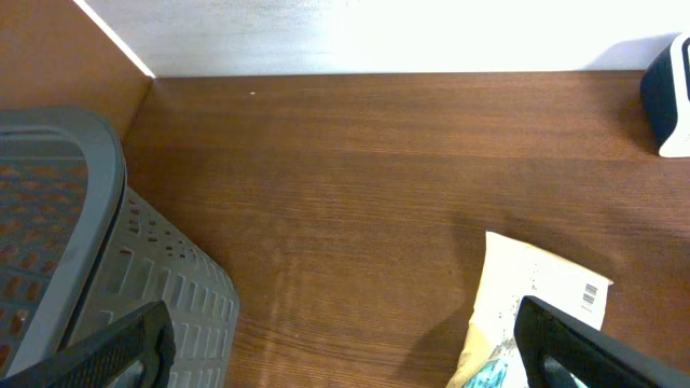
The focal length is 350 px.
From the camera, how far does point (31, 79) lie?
0.464m

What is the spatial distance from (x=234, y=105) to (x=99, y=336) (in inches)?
22.46

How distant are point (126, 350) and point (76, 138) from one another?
0.620 ft

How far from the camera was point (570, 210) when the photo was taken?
1.370ft

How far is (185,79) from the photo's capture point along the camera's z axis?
0.647 m

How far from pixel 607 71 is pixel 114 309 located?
633 mm

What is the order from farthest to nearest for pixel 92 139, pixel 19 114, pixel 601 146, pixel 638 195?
pixel 601 146 → pixel 638 195 → pixel 19 114 → pixel 92 139

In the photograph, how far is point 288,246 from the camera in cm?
46.4

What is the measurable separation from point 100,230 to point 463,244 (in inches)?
14.37

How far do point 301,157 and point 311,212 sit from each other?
0.092 meters

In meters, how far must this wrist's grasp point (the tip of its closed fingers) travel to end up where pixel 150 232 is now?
0.208

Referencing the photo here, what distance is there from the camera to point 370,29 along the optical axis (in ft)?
1.636

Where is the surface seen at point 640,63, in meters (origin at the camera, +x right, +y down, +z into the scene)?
(0.403, -0.181, 0.475)

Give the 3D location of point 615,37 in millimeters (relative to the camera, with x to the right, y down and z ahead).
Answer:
(346, -204, 447)

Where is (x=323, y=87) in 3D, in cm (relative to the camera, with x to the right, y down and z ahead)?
(-3.8, -17.6, 57.4)

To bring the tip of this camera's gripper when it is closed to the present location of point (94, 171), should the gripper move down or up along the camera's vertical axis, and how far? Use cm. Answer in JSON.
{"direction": "up", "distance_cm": 4.7}

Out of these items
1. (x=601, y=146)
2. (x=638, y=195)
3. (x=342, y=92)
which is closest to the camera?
(x=638, y=195)

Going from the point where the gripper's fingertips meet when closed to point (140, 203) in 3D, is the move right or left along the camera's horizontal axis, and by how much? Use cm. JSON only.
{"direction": "left", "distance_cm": 14.4}

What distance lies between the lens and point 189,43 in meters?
0.580

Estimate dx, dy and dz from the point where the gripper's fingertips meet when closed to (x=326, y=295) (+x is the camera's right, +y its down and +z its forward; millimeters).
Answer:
(-24, 89, 331)

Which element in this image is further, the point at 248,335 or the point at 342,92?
the point at 342,92

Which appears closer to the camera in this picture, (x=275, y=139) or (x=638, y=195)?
(x=638, y=195)

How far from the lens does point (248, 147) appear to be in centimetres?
54.9

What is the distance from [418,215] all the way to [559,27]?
303 millimetres

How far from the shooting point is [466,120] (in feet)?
1.637

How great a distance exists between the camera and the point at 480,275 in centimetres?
40.4

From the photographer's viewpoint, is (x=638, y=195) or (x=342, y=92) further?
(x=342, y=92)
